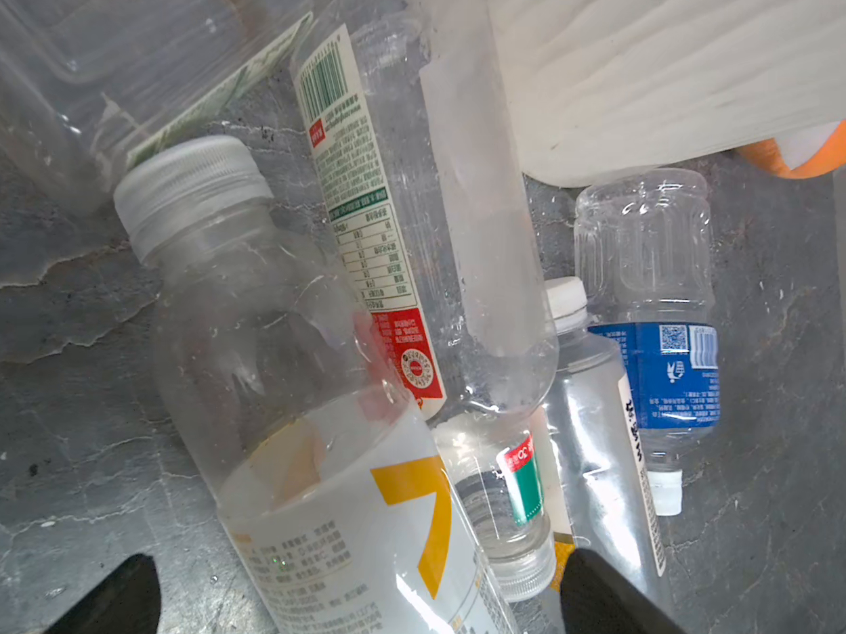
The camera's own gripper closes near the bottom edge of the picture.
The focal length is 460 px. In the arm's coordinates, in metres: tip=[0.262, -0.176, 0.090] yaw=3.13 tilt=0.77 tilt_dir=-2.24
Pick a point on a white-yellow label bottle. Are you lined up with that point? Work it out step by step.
White-yellow label bottle: at (347, 502)
Spot straight below the gripper: (319, 558)
Offset right in the picture ≈ 0.005 m
Offset up in the picture ≈ 0.013 m
Picture right, in the arm's axes = (cos(yaw), sin(yaw)) = (cos(3.13), sin(3.13)) = (-1.000, 0.012)
Picture up, in the arm's axes = (-sin(yaw), cos(yaw)) = (-0.012, -1.000)
Move = offset right × picture right + offset up × picture up = 0.005 × (-1.000, 0.012) + 0.013 × (-0.012, -1.000) = (-0.005, -0.013) m
New position = tip + move = (0.262, -0.176) + (-0.005, -0.013) = (0.257, -0.189) m
Distance to move = √((-0.005)² + (-0.013)²) = 0.014 m
Lined up (within 0.02 m)? 0.014 < 0.02, so yes
